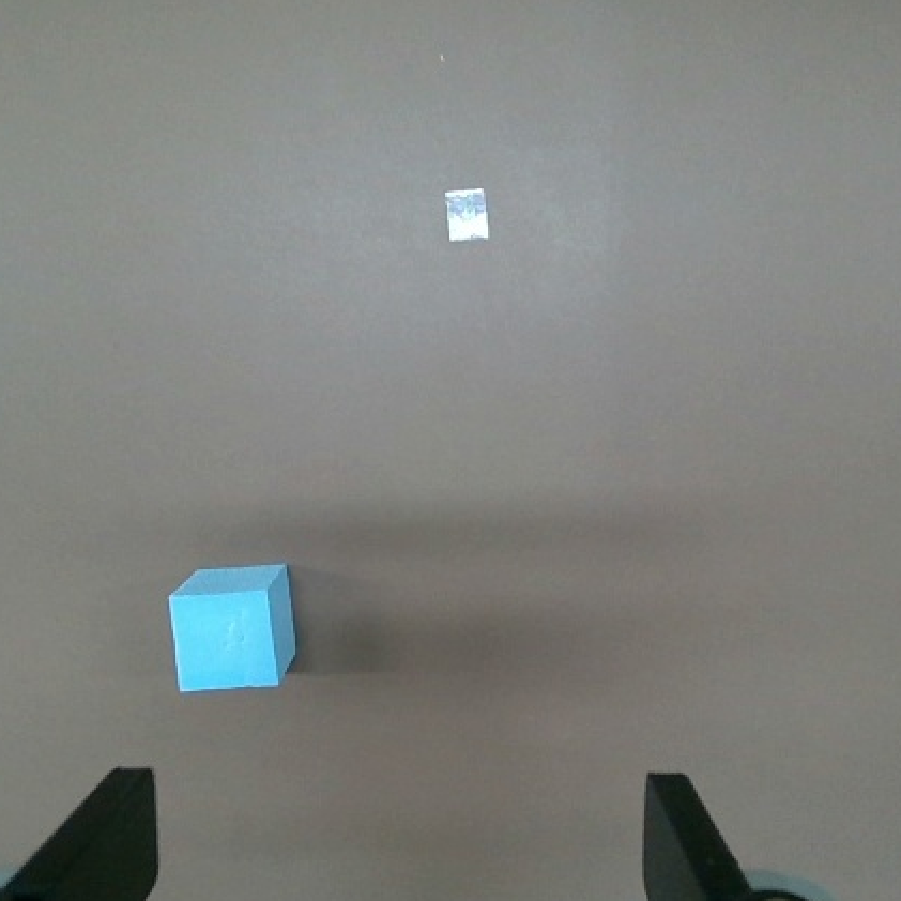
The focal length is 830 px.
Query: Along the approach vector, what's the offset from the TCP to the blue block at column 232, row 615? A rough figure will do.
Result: 34 cm.
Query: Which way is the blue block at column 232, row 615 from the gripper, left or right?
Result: Left.
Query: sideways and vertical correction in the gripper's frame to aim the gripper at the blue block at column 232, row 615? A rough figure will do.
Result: Left by 13 cm, down by 5 cm.
